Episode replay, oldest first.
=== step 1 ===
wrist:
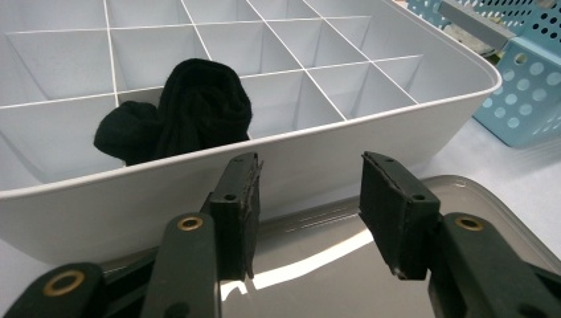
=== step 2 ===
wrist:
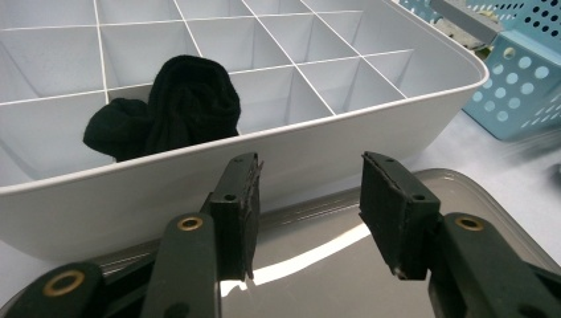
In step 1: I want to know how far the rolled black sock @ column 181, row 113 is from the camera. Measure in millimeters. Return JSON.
{"answer_mm": 144}
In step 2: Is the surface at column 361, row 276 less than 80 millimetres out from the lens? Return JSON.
{"answer": false}
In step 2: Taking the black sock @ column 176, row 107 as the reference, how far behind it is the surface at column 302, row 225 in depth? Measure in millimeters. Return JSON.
{"answer_mm": 38}
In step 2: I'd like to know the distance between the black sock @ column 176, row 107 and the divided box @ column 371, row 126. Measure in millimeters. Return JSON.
{"answer_mm": 106}
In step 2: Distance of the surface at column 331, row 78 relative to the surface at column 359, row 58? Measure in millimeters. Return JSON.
{"answer_mm": 27}
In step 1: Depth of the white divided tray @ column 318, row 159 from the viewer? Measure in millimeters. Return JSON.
{"answer_mm": 155}
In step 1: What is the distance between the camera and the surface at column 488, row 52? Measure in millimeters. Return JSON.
{"answer_mm": 350}
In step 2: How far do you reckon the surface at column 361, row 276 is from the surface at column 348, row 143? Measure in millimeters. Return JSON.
{"answer_mm": 79}
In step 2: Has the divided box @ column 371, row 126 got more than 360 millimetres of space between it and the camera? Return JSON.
{"answer": false}
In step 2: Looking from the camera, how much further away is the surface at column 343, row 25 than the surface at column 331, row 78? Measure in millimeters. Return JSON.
{"answer_mm": 65}
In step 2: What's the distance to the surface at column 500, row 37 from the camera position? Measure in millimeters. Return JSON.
{"answer_mm": 241}
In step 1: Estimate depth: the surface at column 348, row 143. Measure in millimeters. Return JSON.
{"answer_mm": 154}
